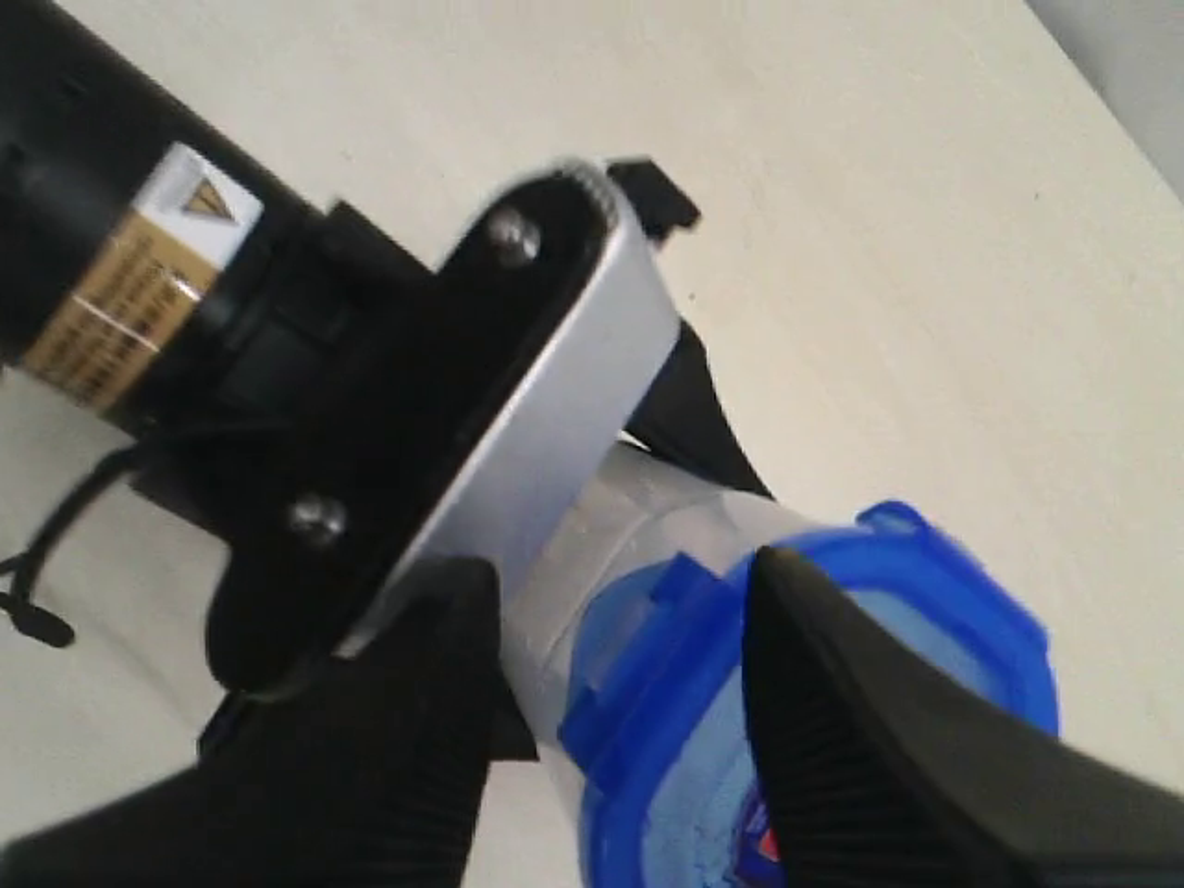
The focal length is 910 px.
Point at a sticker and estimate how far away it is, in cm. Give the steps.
Location: (191, 217)
Edges: (69, 392), (223, 172)
Span in the image = sqrt((223 - 69)^2 + (392 - 172)^2) = 269 px
Physical span: about 4.3 cm
Distance = focal length * physical span / span in the image = 910 * 4.3 / 269 = 14.5 cm
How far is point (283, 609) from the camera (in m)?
0.12
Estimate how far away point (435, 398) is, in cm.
11.4
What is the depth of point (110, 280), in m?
0.14
